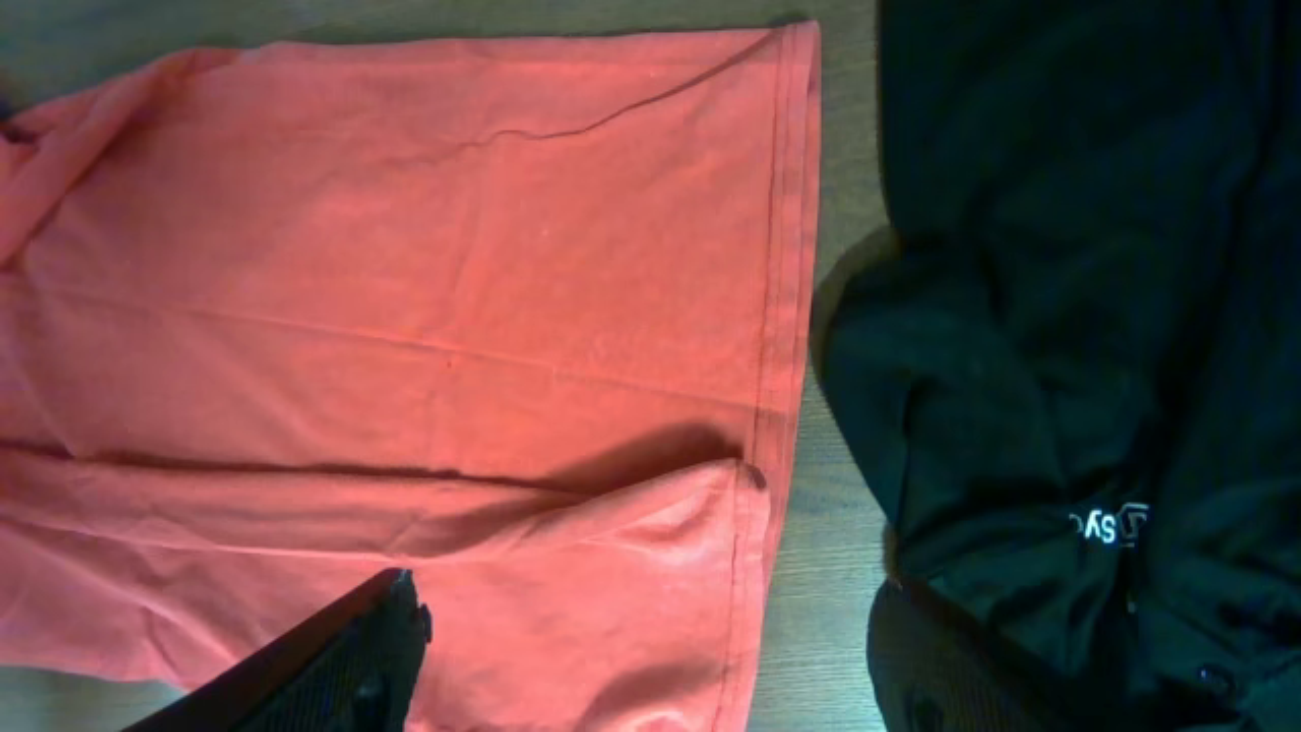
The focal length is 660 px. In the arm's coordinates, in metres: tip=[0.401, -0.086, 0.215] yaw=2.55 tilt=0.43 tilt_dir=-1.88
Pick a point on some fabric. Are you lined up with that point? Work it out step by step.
Fabric: pixel (403, 277)
Going straight down, the gripper lands at: (705, 428)
Gap right in the picture: about -0.152 m
Gap up in the picture: about 0.072 m
Picture right, in the arm's axes = (cos(yaw), sin(yaw)) = (cos(2.55), sin(2.55)) = (-0.830, 0.558)
Picture up, in the arm's axes = (-sin(yaw), cos(yaw)) = (-0.558, -0.830)
Move = gap right * picture right + gap up * picture up = -0.152 * (-0.830, 0.558) + 0.072 * (-0.558, -0.830) = (0.086, -0.145) m
New position = tip + move = (0.401, -0.086) + (0.086, -0.145) = (0.487, -0.231) m
Length of the move = sqrt(0.086^2 + (-0.145)^2) = 0.169 m
Lined up (within 0.02 m)? 0.169 >= 0.02, so no
